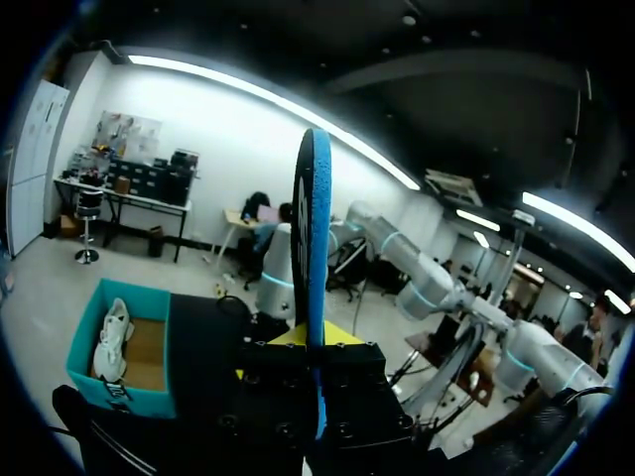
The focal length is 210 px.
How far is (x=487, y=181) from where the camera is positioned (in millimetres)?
2686

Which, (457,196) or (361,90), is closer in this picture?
(361,90)

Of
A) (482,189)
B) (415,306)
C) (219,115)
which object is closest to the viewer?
(415,306)

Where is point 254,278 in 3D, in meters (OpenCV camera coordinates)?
(-0.878, 0.482, 2.775)

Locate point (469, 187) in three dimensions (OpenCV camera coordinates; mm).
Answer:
(2534, -925, 2751)

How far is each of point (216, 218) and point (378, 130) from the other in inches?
121.74

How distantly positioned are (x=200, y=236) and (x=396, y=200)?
4.12 metres

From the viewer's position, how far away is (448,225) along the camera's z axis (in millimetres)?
5635

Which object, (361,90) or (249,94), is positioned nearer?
(249,94)

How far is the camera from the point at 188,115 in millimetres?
1992

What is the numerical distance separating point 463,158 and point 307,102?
2.96m

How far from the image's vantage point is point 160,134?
187.9 cm

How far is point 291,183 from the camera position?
126.95 inches

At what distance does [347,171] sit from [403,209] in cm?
199.8

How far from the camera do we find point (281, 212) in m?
2.79

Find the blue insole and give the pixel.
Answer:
[313, 227]

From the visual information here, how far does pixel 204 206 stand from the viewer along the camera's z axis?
8.674 feet

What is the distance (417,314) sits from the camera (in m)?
0.56
